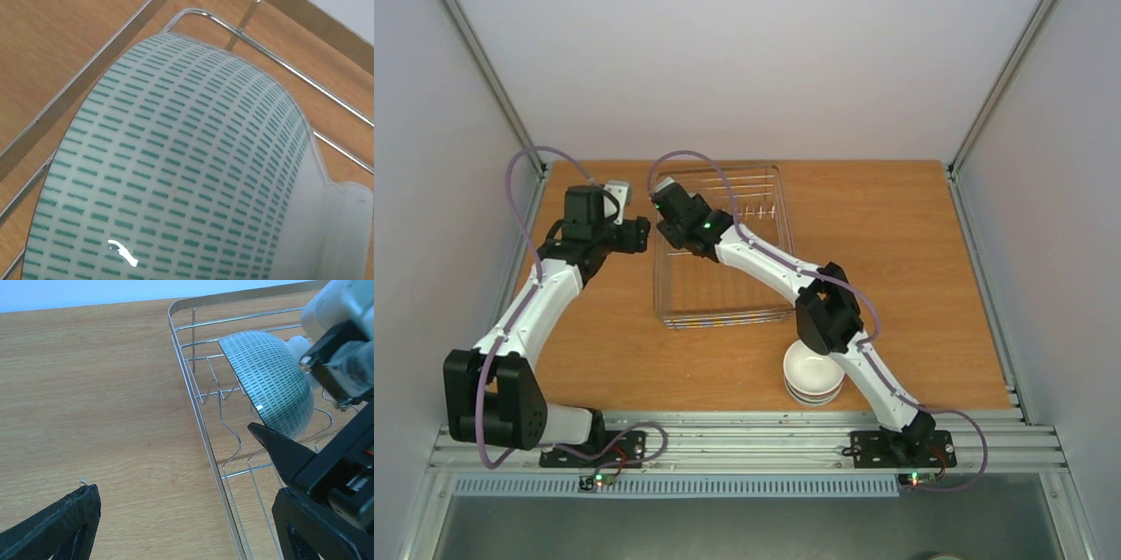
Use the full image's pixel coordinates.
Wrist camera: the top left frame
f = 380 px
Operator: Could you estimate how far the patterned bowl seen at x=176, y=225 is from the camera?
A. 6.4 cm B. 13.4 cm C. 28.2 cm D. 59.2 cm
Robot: A. 6.4 cm
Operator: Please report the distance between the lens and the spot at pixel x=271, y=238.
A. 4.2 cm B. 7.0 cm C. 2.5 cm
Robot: B. 7.0 cm
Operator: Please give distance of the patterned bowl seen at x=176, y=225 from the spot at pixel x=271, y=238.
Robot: 2.0 cm
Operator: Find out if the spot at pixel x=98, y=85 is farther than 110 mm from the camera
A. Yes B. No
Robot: B. No
